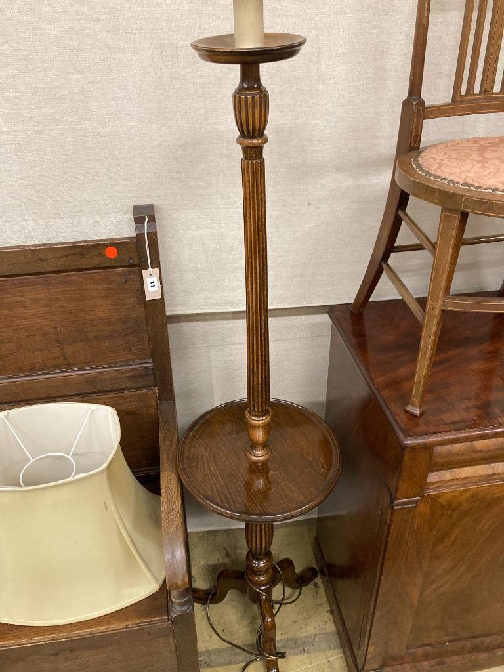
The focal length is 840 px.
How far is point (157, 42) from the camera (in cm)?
174.9
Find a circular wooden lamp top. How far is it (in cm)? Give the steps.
Pixel: (261, 480)
Endpoints: (178, 462), (339, 464)
Size in the image = √((339 − 178)² + (464 − 462)²) = 161 px
Actual size ≈ 35.9 cm
Distance = focal length × actual size / size in the image = 840 × 35.9 / 161 = 187.3 cm
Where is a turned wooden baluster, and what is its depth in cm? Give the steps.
Pixel: (254, 254)
Endpoints: (249, 63), (260, 461)
Size in the image = √((260 − 249)² + (461 − 63)²) = 398 px
Actual size ≈ 75.8 cm
Distance = focal length × actual size / size in the image = 840 × 75.8 / 398 = 160.0 cm
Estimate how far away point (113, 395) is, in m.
2.04
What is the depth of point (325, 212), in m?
1.99
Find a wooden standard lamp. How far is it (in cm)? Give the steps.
Pixel: (258, 428)
Endpoints: (249, 0), (268, 668)
Size in the image = √((268 − 249)² + (668 − 0)²) = 668 px
Actual size ≈ 145.2 cm
Distance = focal length × actual size / size in the image = 840 × 145.2 / 668 = 182.6 cm
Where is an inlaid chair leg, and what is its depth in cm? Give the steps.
Pixel: (436, 299)
Endpoints: (414, 414), (454, 210)
Size in the image = √((454 − 414)² + (414 − 210)²) = 208 px
Actual size ≈ 40.4 cm
Distance = focal length × actual size / size in the image = 840 × 40.4 / 208 = 163.2 cm
